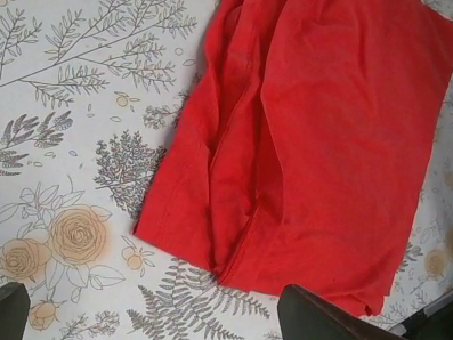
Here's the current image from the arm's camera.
Please report the distance between the lens and the red cloth near (x=288, y=181). [centimeters] about 33.9 centimeters
In this picture, the red cloth near (x=288, y=181) is left of the gripper or right? right
